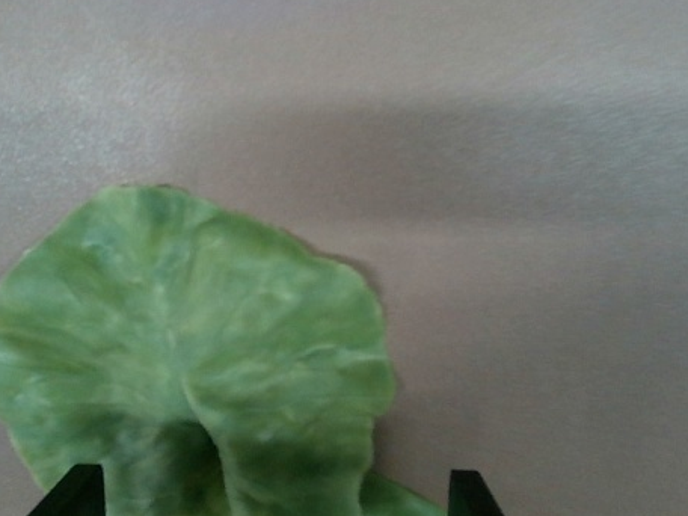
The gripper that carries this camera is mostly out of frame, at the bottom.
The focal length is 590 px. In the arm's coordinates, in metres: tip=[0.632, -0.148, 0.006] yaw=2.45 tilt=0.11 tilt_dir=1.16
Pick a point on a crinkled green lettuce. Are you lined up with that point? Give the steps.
Crinkled green lettuce: pixel (169, 344)
Spot straight below the gripper: (277, 497)
Error right in the image ≈ -0.026 m
Error up in the image ≈ 0.047 m
Image right, in the arm's axes = (cos(yaw), sin(yaw)) = (cos(2.45), sin(2.45)) = (-0.770, 0.638)
Image up, in the arm's axes = (-sin(yaw), cos(yaw)) = (-0.638, -0.770)
Move = error right × image right + error up × image up = -0.026 × (-0.770, 0.638) + 0.047 × (-0.638, -0.770) = (-0.010, -0.053) m
Target = tip + move = (0.632, -0.148) + (-0.010, -0.053) = (0.622, -0.201) m
Distance to move = √((-0.010)² + (-0.053)²) = 0.054 m
Lined up (within 0.02 m)? 0.054 ≥ 0.02, so no
